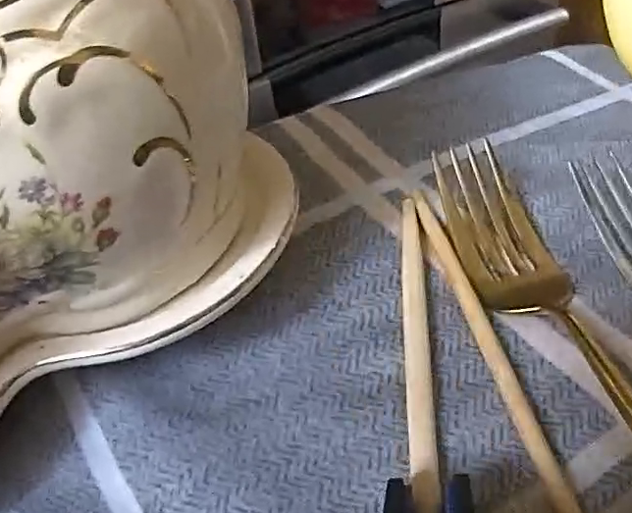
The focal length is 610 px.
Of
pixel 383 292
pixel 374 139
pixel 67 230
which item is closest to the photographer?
pixel 67 230

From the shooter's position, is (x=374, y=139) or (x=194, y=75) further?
(x=374, y=139)

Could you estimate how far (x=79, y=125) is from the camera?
10.3 centimetres

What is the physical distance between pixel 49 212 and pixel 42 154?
12 millimetres

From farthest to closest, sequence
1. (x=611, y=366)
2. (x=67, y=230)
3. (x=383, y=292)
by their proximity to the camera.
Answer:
(x=383, y=292), (x=611, y=366), (x=67, y=230)

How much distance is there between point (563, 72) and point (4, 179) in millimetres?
237

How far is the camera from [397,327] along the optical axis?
159mm

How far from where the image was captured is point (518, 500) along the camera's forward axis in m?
0.119

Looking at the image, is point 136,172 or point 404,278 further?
point 404,278

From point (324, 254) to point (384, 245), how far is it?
1.8 cm

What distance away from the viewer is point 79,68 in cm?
9.8

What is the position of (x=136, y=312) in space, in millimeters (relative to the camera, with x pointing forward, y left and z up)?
(141, 43, -12)

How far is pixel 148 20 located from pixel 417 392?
10.2 centimetres

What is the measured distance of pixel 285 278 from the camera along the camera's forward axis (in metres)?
0.179

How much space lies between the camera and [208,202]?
0.452ft

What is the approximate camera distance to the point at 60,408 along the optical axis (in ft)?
0.510

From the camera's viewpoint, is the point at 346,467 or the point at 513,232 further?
the point at 513,232

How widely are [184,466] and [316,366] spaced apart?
0.140ft

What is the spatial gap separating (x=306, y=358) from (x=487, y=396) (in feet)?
0.156

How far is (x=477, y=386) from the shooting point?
0.467 feet

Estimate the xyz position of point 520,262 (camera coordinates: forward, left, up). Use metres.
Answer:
(0.168, -0.059, -0.001)

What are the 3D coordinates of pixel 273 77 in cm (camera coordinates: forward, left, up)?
(46.7, 3.7, 14.2)

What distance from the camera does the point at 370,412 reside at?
142 millimetres
